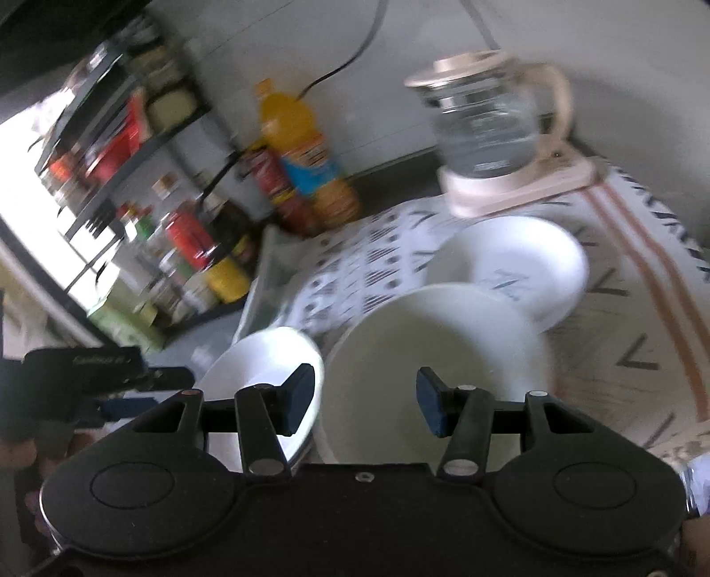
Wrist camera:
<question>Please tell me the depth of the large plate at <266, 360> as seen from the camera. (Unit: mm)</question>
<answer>About 398 millimetres.</answer>
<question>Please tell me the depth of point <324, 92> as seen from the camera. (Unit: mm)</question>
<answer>About 462 millimetres.</answer>
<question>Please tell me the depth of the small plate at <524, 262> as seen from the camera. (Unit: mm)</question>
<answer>About 336 millimetres.</answer>
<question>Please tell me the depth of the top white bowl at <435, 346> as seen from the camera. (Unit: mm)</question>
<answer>About 252 millimetres.</answer>
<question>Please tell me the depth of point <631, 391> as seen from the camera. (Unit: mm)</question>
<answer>About 202 millimetres.</answer>
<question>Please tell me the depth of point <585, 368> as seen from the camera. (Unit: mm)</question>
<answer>About 236 millimetres.</answer>
